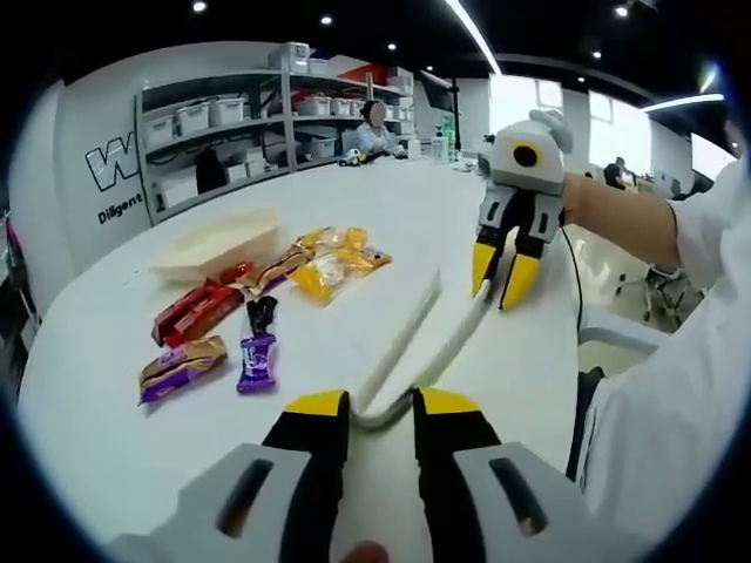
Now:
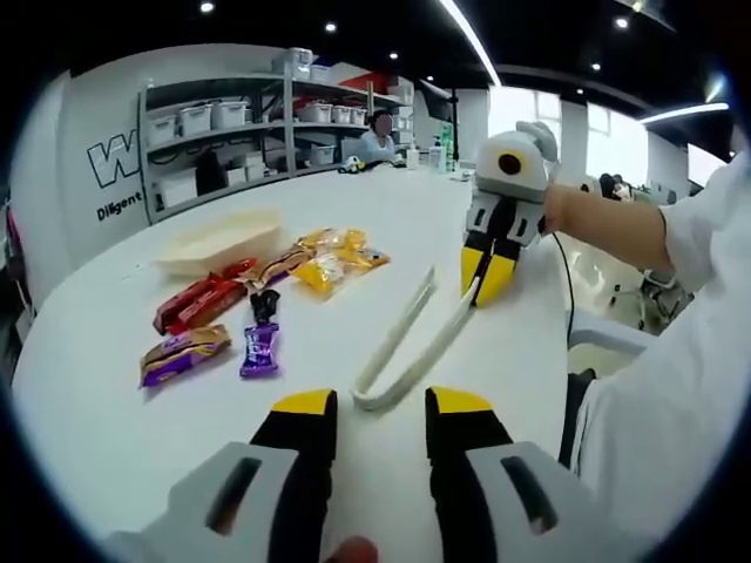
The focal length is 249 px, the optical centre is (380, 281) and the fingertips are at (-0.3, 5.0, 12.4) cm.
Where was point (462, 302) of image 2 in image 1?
[473, 304]
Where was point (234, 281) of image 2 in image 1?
[230, 288]
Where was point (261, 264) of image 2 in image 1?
[258, 268]
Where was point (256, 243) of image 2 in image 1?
[254, 245]
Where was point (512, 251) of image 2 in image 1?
[534, 249]
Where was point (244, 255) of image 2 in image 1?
[242, 258]
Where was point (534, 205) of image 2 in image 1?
[552, 198]
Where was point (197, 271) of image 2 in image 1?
[195, 276]
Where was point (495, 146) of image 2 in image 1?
[510, 137]
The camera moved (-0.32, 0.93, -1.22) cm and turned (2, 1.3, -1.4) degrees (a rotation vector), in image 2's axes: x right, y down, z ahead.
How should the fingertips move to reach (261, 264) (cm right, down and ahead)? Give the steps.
In image 1: (258, 268)
Lens distortion: small
With the camera's turn undone = (258, 268) rotated by (-2, -1.3, 1.4) degrees = (251, 274)
Parallax in x = 251 - 261 = -10 px
Pixels from centre = 251 - 380 = -129 px
Depth = (focal length · move right - pixels from centre · move ahead) / parallax = (249 · (-0.32) - (-129) · (-1.22)) / (-10) = (-79.68 - 157.38) / (-10) = -237.06 / (-10) = 23.7 cm
Right of the camera ≈ -12.5 cm
Down from the camera ≈ -1.7 cm
Offset = (right, down, depth) - fingertips = (-12.5, -1.7, 23.7) - (-0.3, 5.0, 12.4) = (-12.2, -6.7, 11.3) cm
Between the fingers? no
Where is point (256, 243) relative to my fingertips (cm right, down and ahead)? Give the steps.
In image 1: (254, 245)
Lens distortion: small
With the camera's turn undone = (254, 245) rotated by (-2, -1.3, 1.4) degrees = (248, 250)
Parallax in x = 248 - 256 = -8 px, too small to triangulate
Estimated depth ≈ 27.0 cm
Right of the camera ≈ -15.0 cm
Down from the camera ≈ -4.5 cm
Offset = (right, down, depth) - fingertips = (-15.0, -4.5, 27.0) - (-0.3, 5.0, 12.4) = (-14.7, -9.5, 14.6) cm
Between the fingers? no
